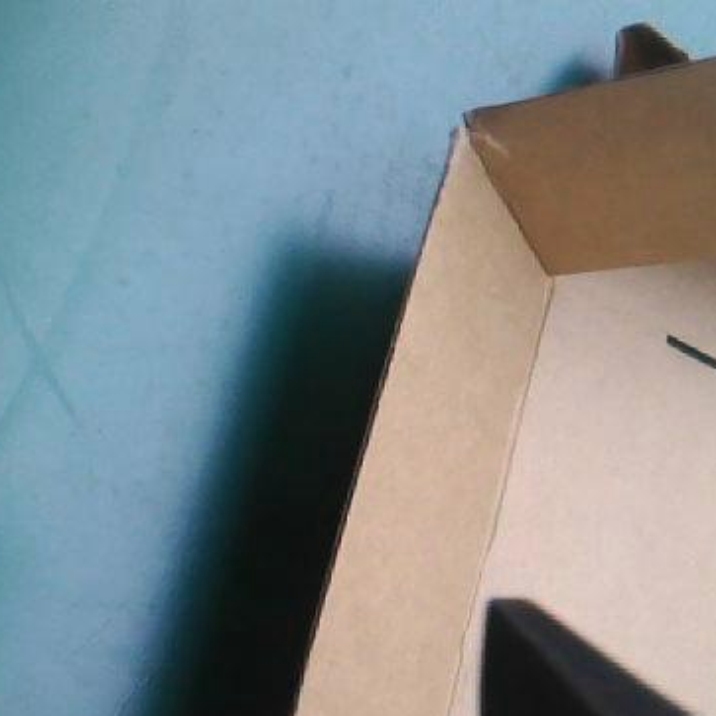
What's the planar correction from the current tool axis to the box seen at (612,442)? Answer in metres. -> right: 0.145; down: 0.061
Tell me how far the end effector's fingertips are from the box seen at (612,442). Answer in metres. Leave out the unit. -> 0.280
